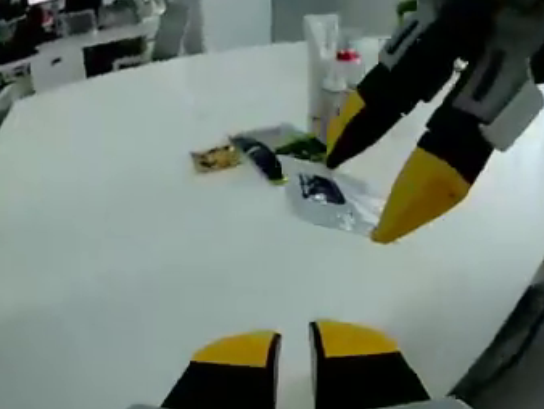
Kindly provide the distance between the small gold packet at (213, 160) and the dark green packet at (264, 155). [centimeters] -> 7.1
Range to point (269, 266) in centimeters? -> 30.2
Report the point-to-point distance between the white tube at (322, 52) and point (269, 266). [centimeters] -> 30.1
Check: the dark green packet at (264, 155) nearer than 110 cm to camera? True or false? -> true
